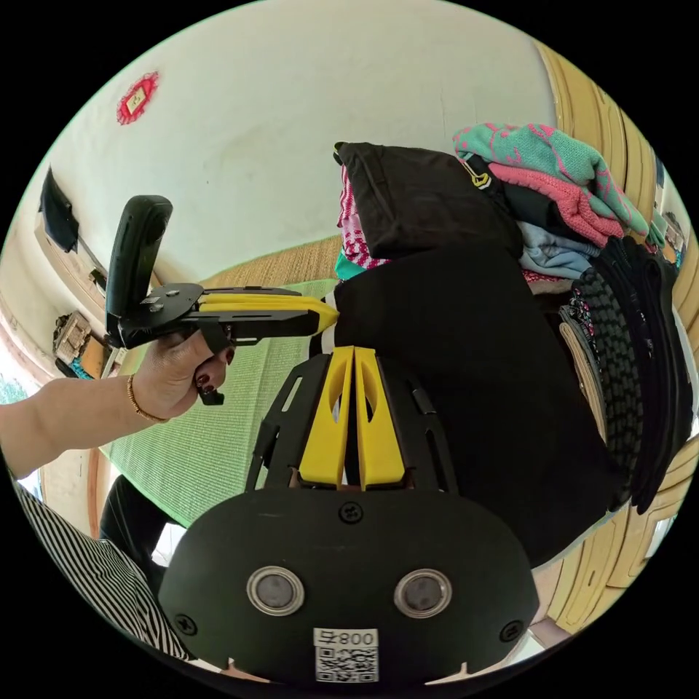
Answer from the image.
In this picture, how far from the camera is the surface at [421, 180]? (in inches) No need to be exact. 10 in
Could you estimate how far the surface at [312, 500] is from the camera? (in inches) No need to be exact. 2 in
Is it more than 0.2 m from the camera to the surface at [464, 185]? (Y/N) Y
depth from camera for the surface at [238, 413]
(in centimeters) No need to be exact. 41 cm
